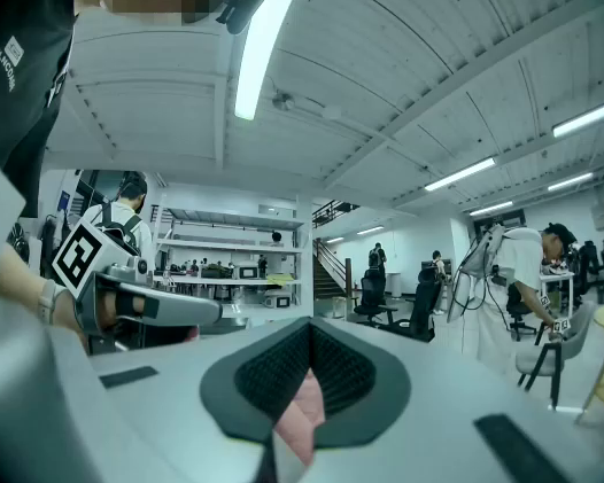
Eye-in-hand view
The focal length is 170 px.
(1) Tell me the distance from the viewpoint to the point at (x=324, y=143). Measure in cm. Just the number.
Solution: 222.1
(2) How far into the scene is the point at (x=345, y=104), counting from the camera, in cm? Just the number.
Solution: 156.3
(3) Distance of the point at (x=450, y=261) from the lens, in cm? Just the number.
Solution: 342.9
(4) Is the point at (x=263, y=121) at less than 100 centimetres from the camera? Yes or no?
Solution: No.
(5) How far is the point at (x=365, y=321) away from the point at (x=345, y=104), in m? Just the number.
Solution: 3.457
